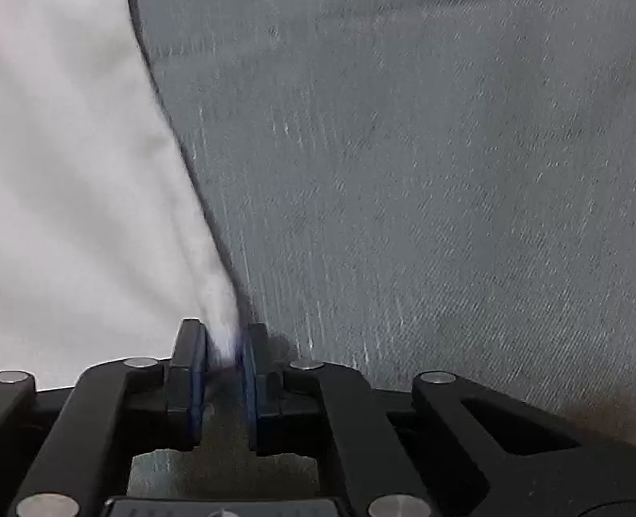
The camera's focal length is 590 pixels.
[INFO] Distance (the spot at pixel (477, 40), the spot at pixel (275, 422)) (cm): 17
[INFO] Distance (the spot at pixel (452, 108), the spot at pixel (219, 16)) (cm): 9
[INFO] Distance (the spot at pixel (621, 202), the spot at pixel (170, 33)) (cm): 18
[INFO] camera-to-spot at pixel (621, 202) distance (cm): 19
[INFO] the spot at pixel (275, 422) depth estimate (cm): 9
